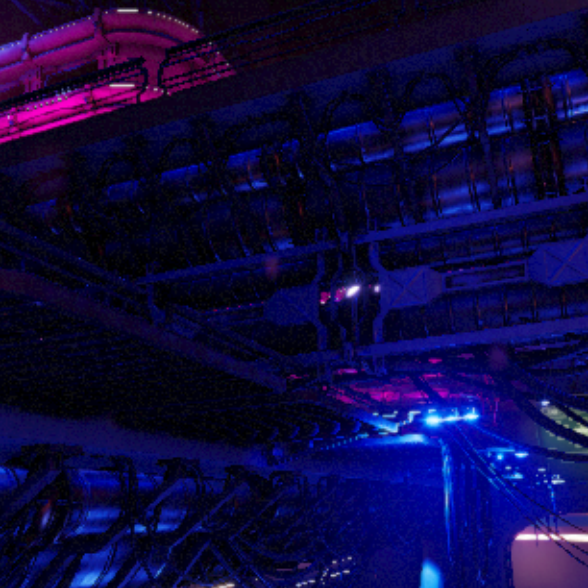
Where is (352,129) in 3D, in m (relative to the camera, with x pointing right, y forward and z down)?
(1.14, 11.44, -3.04)

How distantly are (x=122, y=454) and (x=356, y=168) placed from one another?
6930 mm

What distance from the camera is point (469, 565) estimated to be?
1608 inches

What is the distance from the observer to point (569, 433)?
9.68 metres

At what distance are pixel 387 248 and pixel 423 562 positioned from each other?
32.7 meters

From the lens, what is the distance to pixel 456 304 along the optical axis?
1084 cm

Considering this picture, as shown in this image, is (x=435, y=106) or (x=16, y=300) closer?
(x=16, y=300)

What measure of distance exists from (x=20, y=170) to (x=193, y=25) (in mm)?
24323

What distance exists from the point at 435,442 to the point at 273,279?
15.6 feet

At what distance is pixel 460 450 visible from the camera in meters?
11.3

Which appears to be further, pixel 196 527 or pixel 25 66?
pixel 25 66

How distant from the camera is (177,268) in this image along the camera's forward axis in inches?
561

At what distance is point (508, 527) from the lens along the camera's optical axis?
133 feet

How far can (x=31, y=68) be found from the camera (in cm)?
3620

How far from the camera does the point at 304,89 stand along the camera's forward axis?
10.9 m

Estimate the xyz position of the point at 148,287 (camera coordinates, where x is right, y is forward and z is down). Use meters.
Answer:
(-2.98, 13.50, -0.13)

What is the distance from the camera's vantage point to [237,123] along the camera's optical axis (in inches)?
476

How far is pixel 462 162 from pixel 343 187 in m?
2.42

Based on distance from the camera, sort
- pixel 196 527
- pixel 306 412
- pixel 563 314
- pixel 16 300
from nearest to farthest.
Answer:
pixel 16 300 < pixel 306 412 < pixel 196 527 < pixel 563 314

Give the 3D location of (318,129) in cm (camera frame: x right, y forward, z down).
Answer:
(54, 1217, -322)

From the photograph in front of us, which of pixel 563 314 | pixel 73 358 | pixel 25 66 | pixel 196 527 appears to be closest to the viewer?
pixel 73 358

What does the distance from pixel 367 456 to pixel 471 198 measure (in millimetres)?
5318

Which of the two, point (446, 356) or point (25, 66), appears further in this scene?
point (25, 66)
